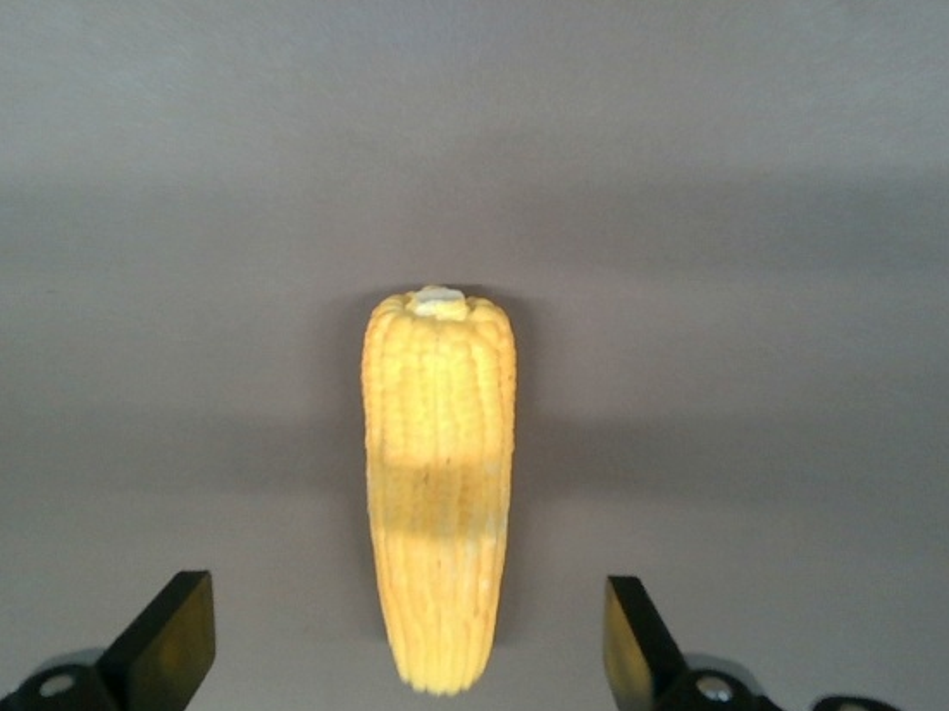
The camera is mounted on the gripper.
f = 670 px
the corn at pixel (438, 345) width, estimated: 4.7 cm.
